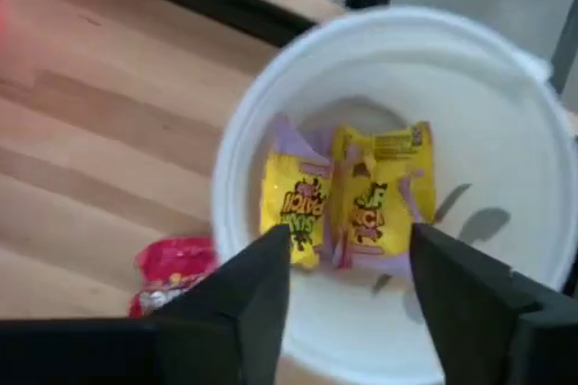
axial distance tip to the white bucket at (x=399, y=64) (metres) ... 0.097
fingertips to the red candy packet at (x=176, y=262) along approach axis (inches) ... 4.2
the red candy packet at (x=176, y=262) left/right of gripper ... left
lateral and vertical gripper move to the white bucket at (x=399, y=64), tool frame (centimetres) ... right by 2.8, then up by 4.1
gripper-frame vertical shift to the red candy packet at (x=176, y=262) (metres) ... down by 0.080
